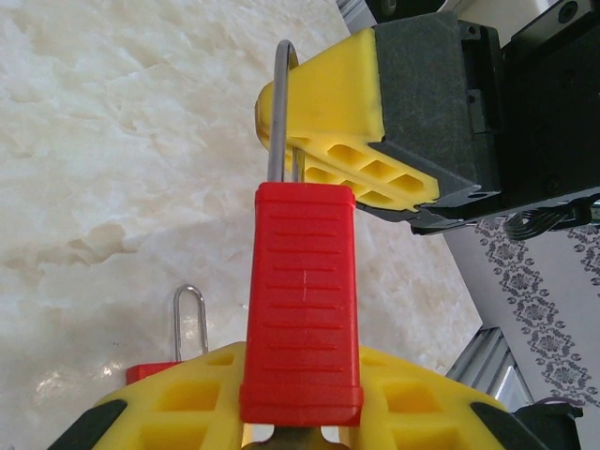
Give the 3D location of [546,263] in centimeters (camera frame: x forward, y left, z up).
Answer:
(63.8, -44.1, -6.3)

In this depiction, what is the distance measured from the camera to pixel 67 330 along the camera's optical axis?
0.228 m

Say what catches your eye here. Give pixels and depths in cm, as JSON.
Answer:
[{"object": "shackle", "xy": [279, 103], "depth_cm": 10.2}]

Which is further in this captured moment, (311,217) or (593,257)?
(593,257)

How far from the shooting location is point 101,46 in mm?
322

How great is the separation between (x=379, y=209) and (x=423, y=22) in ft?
0.219

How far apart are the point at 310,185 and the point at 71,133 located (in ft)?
0.881

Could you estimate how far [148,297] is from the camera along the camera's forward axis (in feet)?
0.886

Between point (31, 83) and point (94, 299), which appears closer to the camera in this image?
point (94, 299)

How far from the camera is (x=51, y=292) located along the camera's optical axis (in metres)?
0.229

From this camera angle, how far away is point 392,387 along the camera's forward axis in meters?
0.069

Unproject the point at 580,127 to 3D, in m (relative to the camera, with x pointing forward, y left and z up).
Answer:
(0.102, -0.080, 0.028)

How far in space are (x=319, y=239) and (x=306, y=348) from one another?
0.021 meters

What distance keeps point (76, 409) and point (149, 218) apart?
5.48 inches

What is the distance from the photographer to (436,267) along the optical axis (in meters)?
0.617

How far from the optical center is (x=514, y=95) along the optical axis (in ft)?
0.404

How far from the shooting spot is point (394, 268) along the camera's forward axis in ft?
1.711
